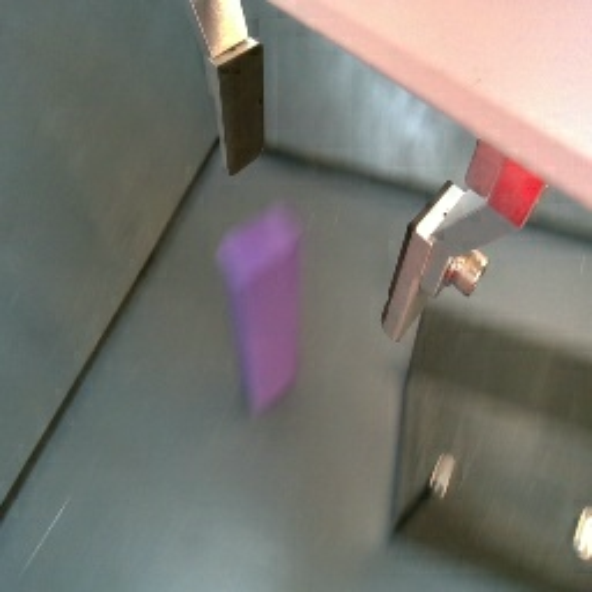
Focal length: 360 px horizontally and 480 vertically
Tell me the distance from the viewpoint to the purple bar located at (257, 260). Around 16.0 cm.
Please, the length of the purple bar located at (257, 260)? Around 10.3 cm.
